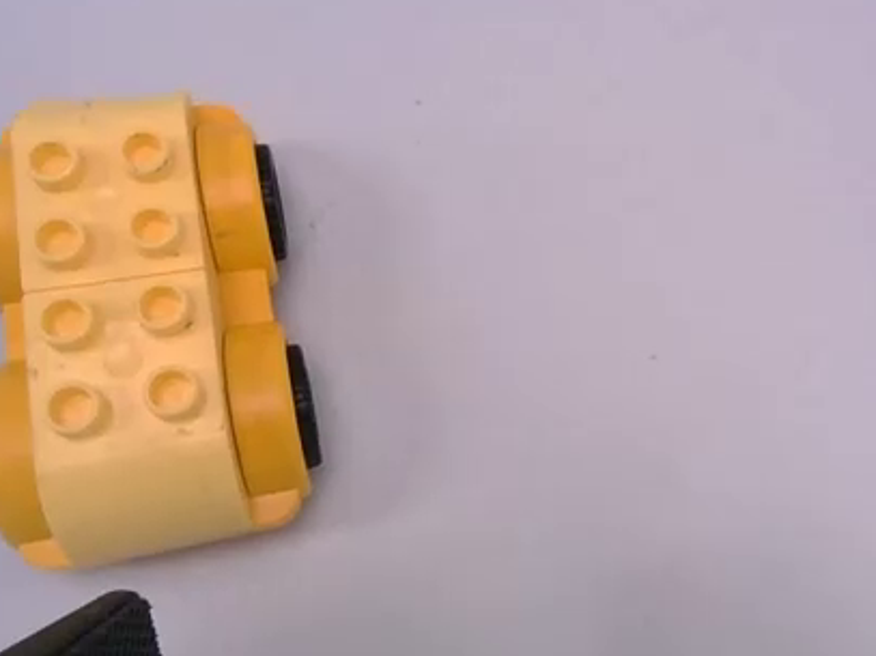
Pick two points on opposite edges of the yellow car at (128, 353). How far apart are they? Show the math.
Actual span ≈ 8.9 cm
Opposite edges: (89, 102), (160, 554)
Span in the image = sqrt((160 - 89)^2 + (554 - 102)^2) = 458 px
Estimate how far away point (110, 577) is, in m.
0.17
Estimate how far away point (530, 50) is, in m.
0.23
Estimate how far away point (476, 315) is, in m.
0.21
